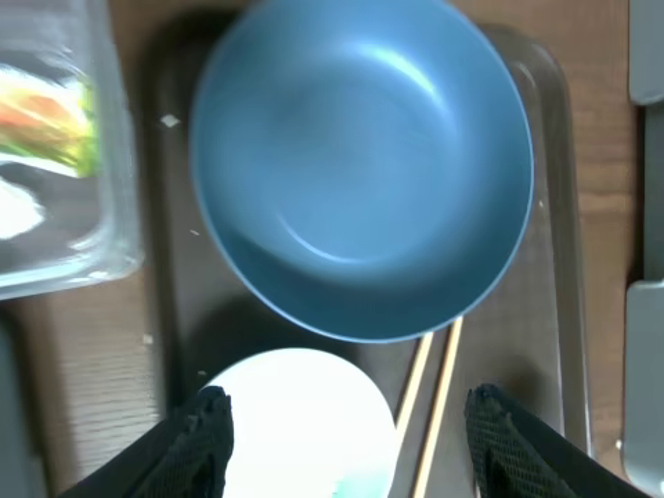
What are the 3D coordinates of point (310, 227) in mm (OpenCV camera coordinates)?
(-13, -13, 281)

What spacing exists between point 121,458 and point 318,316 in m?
0.182

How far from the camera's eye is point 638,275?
369 mm

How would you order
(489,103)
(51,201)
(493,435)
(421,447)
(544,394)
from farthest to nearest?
1. (544,394)
2. (421,447)
3. (489,103)
4. (51,201)
5. (493,435)

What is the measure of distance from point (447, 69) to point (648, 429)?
31.8 cm

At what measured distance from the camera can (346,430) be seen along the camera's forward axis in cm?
27.7

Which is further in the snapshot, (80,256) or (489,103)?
(489,103)

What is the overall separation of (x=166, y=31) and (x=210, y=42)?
0.96 inches

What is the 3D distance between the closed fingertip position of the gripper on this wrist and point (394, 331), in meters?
0.159

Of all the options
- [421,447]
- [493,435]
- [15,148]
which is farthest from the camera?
[421,447]

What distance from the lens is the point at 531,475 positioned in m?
0.062

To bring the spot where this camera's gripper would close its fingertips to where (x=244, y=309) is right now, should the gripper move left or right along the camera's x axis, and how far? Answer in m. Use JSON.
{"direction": "left", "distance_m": 0.054}

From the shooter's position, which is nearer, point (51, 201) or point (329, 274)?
point (51, 201)

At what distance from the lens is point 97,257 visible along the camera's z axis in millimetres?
243

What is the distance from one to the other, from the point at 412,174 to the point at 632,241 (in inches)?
8.40

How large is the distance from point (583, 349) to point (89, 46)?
383 mm

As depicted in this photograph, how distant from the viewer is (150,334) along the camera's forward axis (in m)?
0.255

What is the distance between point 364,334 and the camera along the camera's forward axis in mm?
245

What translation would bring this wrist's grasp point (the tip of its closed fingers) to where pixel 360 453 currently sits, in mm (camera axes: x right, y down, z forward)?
(15, 89, 175)

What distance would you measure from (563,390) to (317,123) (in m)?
0.273

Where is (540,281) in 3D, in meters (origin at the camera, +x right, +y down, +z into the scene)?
(0.159, 0.025, 0.336)

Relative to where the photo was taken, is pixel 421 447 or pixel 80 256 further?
pixel 421 447

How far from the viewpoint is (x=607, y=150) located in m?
0.359

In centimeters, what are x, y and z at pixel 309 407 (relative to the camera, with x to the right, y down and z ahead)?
(-1.3, 9.6, 27.1)

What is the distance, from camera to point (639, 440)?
13.76 inches

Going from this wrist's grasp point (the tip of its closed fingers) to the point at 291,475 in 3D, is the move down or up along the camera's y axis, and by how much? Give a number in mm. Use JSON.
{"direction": "down", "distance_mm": 101}

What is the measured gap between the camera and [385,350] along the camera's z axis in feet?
0.974
